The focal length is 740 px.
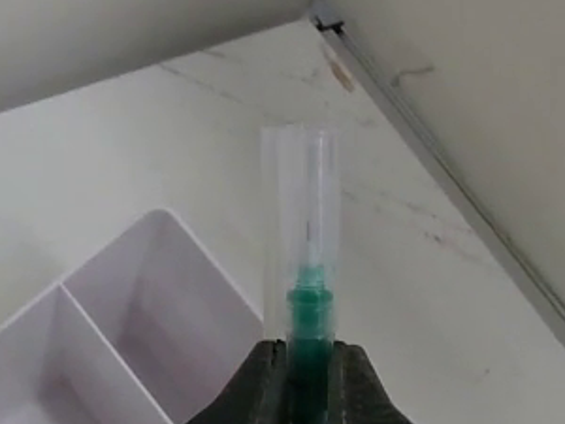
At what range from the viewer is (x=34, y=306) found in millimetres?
297

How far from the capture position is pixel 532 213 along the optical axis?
513mm

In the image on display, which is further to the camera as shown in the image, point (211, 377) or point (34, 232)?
point (34, 232)

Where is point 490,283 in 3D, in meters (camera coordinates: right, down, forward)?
(0.141, 0.048, 0.488)

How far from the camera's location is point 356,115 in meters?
0.537

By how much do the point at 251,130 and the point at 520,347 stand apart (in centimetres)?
23.0

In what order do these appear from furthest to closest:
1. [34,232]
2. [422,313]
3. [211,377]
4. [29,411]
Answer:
[422,313] → [34,232] → [29,411] → [211,377]

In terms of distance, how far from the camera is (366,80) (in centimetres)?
56.3

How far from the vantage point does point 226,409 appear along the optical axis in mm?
104

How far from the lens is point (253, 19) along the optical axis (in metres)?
0.600

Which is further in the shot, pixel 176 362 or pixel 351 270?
pixel 351 270

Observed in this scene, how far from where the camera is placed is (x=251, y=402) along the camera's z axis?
0.347 ft

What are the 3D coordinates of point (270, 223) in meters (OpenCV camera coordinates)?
(-0.007, 0.008, 0.466)

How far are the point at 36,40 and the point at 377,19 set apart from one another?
246 mm

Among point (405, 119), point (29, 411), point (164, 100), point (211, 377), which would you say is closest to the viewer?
point (211, 377)

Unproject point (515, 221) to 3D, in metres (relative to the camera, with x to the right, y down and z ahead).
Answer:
(0.169, 0.007, 0.526)

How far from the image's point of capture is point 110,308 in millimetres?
348

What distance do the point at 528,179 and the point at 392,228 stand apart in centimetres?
10.4

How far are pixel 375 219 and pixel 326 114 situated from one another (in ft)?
0.291

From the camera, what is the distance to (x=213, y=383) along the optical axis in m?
0.346

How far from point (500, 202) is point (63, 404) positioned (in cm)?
32.9

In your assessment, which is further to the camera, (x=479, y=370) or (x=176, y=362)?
(x=479, y=370)

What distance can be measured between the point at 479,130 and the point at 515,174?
0.041 m
